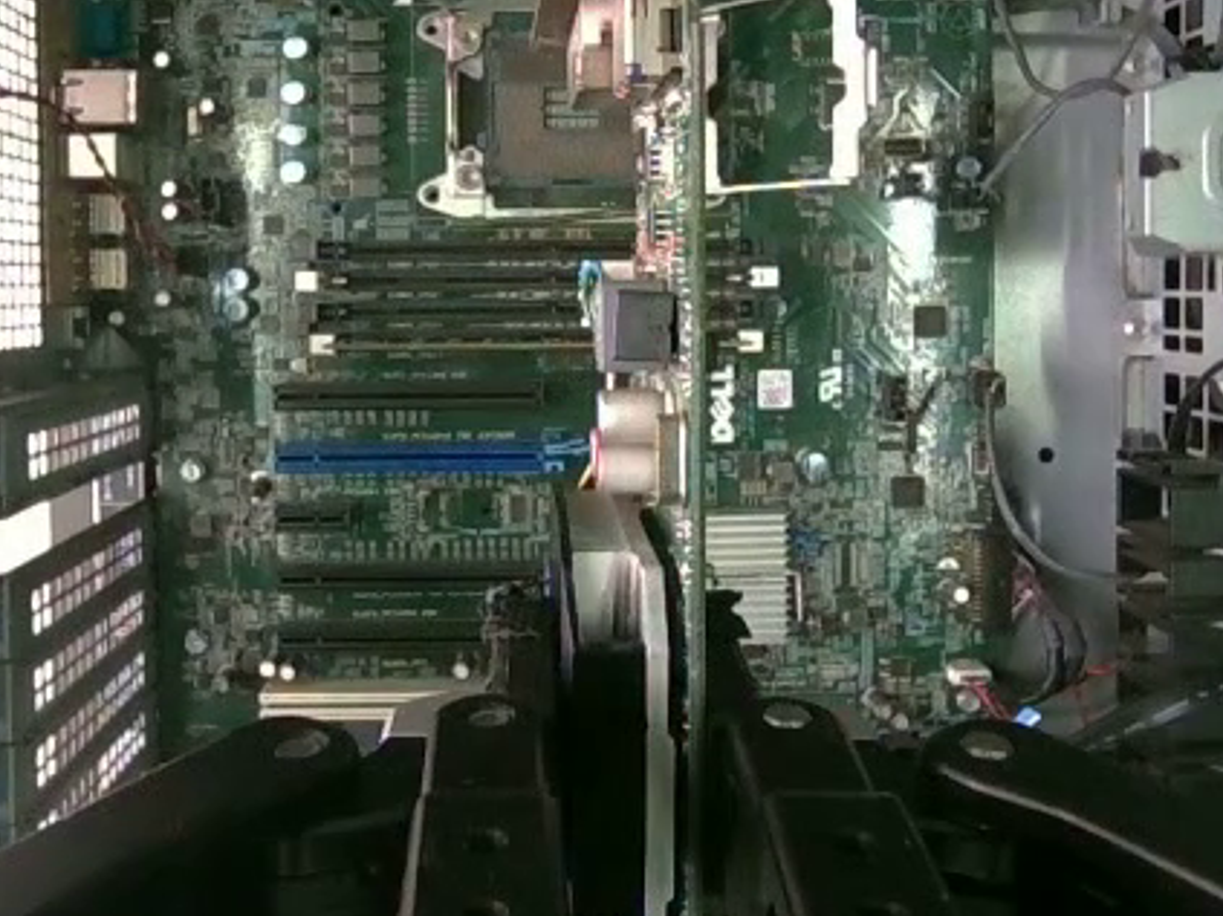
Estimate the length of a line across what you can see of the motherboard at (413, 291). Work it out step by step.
Real size ≈ 30.2 cm
Endpoints: (89, 302), (991, 274)
Apparent size = √((991 - 89)² + (302 - 274)²) = 902 px
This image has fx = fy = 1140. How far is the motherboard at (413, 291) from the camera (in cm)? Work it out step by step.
Distance from the camera = focal length · real size / apparent size = 1140 · 30.2 / 902 = 38.2 cm
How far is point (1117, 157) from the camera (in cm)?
40.0
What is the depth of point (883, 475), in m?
0.386
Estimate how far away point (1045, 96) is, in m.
0.388
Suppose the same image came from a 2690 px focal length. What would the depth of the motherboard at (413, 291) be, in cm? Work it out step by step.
Distance from the camera = focal length · real size / apparent size = 2690 · 30.2 / 902 = 90.1 cm
